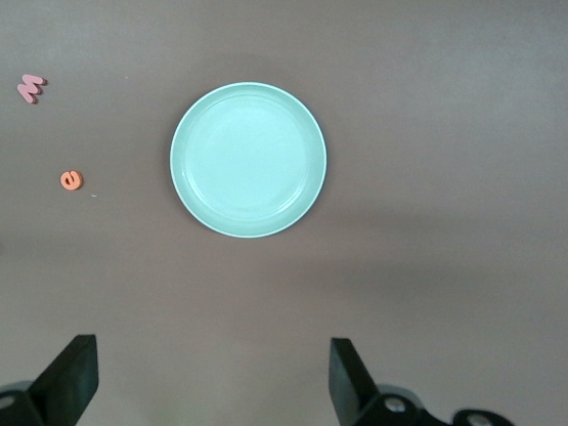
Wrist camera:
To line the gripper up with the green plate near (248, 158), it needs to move 0.8 inches right.
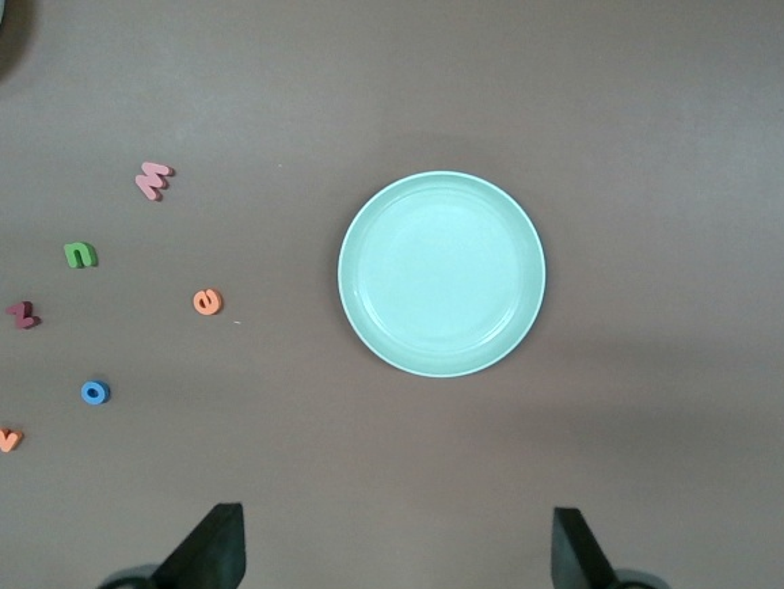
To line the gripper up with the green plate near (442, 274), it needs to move 0.8 inches right.
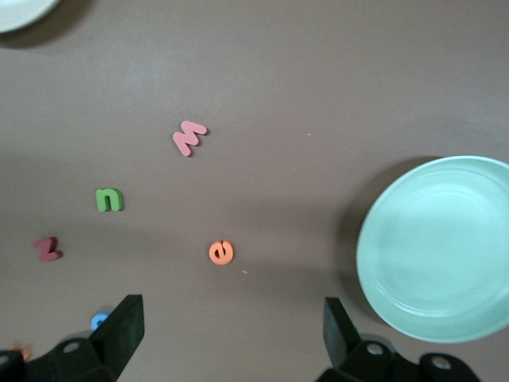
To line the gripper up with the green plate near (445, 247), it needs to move 8.5 inches right.
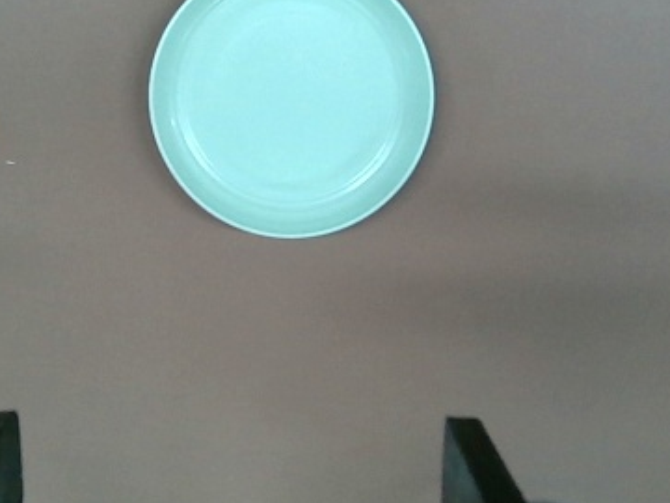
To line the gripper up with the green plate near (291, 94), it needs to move 0.7 inches right.
